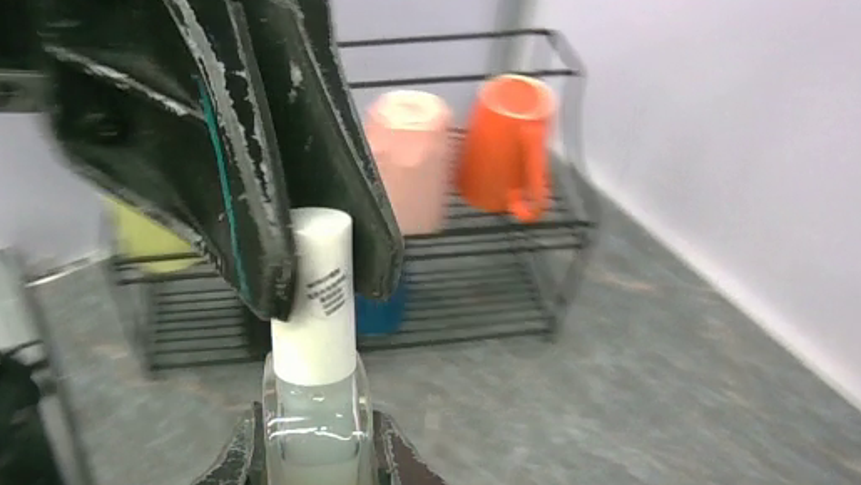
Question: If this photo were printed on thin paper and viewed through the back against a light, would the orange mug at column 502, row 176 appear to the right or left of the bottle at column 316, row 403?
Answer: Left

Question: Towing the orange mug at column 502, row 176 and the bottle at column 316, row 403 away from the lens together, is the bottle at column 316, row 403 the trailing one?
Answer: Yes

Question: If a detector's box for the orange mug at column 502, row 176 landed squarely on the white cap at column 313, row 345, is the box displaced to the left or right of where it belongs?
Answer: Left

